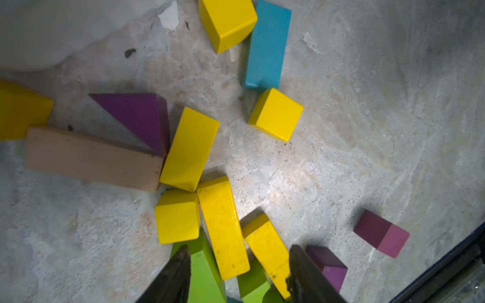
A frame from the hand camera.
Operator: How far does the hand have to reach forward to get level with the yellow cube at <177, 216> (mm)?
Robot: 34 millimeters
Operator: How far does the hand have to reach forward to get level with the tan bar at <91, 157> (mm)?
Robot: 50 millimeters
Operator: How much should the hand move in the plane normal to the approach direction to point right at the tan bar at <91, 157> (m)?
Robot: Left 0.110 meters, then up 0.029 meters
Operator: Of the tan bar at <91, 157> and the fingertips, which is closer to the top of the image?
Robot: The tan bar at <91, 157>
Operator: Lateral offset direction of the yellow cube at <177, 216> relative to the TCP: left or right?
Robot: Left
